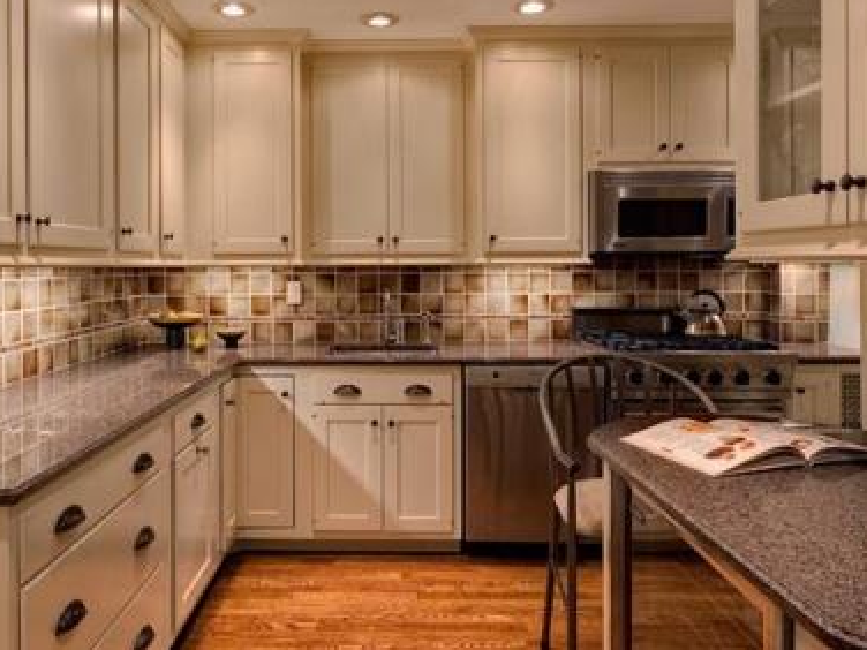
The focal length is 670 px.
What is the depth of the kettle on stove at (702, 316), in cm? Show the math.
Edges: (705, 289), (705, 336)
True span ≈ 23.2 cm
Span in pixels = 336 - 289 = 47 px
Depth = focal length × true span / span in pixels = 670 × 23.2 / 47 = 330.7 cm
